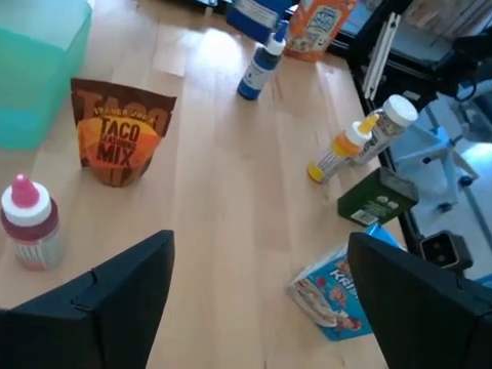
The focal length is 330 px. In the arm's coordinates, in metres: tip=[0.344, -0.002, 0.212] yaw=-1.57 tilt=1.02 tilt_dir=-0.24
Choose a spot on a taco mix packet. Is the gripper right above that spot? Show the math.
Taco mix packet: pixel (122, 113)
Where the gripper would land: (147, 354)
Gap right in the picture ≈ -0.061 m
Gap up in the picture ≈ 0.161 m
Picture right, in the arm's axes = (cos(yaw), sin(yaw)) = (cos(-1.57), sin(-1.57)) = (0.001, -1.000)
Picture up, in the arm's axes = (-sin(yaw), cos(yaw)) = (1.000, 0.001)
Move = gap right * picture right + gap up * picture up = -0.061 * (0.001, -1.000) + 0.161 * (1.000, 0.001) = (0.161, 0.061) m
New position = tip + move = (0.344, -0.002) + (0.161, 0.061) = (0.505, 0.059) m
Length of the move = sqrt(0.161^2 + 0.061^2) = 0.172 m
Lined up (within 0.02 m)? 0.172 >= 0.02, so no
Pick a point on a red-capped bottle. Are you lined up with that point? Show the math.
Red-capped bottle: pixel (29, 208)
Where the gripper would land: (147, 354)
Gap right in the picture ≈ -0.101 m
Gap up in the picture ≈ 0.063 m
Picture right, in the arm's axes = (cos(yaw), sin(yaw)) = (cos(-1.57), sin(-1.57)) = (0.001, -1.000)
Picture up, in the arm's axes = (-sin(yaw), cos(yaw)) = (1.000, 0.001)
Move = gap right * picture right + gap up * picture up = -0.101 * (0.001, -1.000) + 0.063 * (1.000, 0.001) = (0.063, 0.101) m
New position = tip + move = (0.344, -0.002) + (0.063, 0.101) = (0.407, 0.099) m
Length of the move = sqrt(0.063^2 + 0.101^2) = 0.119 m
Lined up (within 0.02 m)? 0.119 >= 0.02, so no
